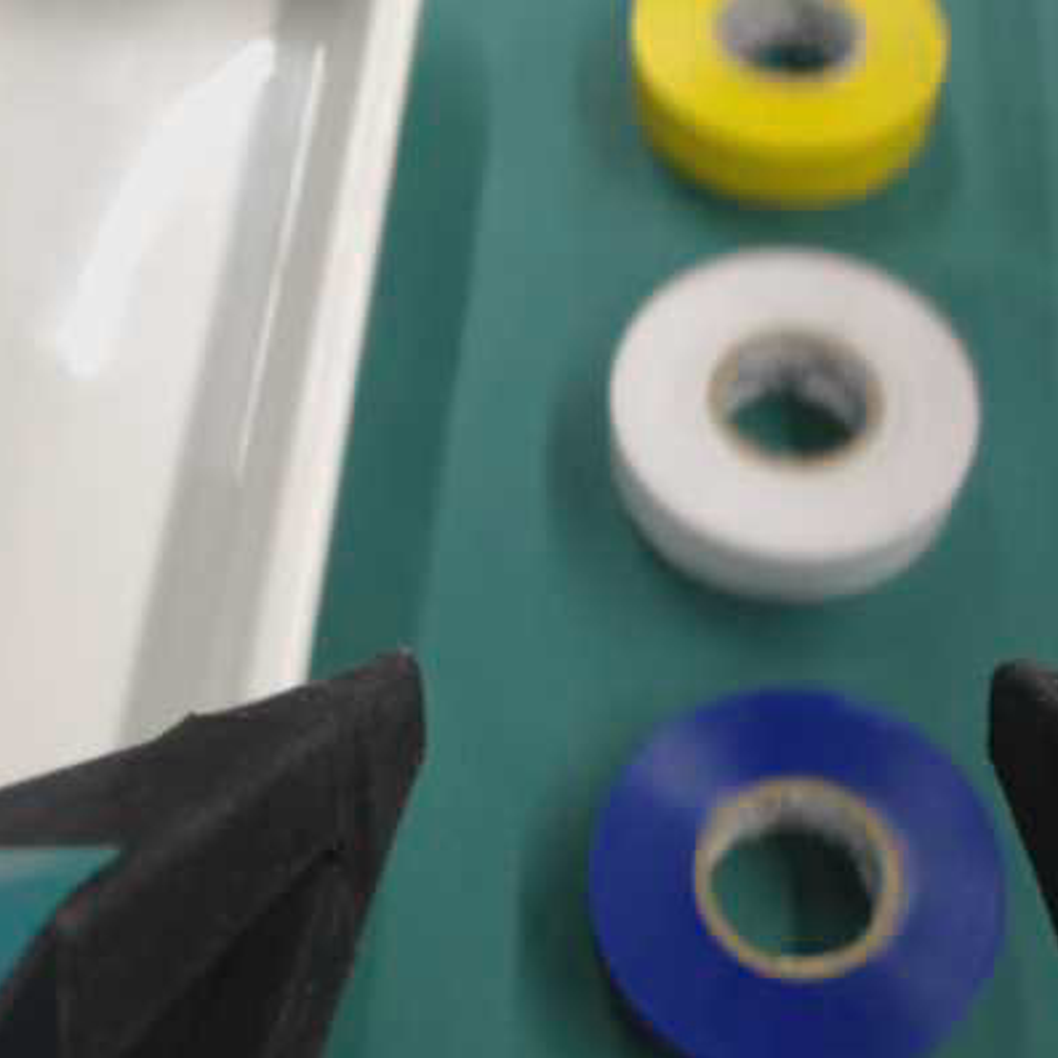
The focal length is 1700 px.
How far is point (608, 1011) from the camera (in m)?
0.306
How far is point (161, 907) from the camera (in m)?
0.106
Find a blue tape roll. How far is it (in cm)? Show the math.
Position in the image: (835, 1022)
Opposite edges: (602, 815), (991, 971)
Size in pixels = √((991 − 602)² + (971 − 815)²) = 419 px
Physical size ≈ 7.3 cm
Distance = focal length × physical size ÷ size in pixels = 1700 × 7.3 ÷ 419 = 29.6 cm
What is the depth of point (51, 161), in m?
0.385
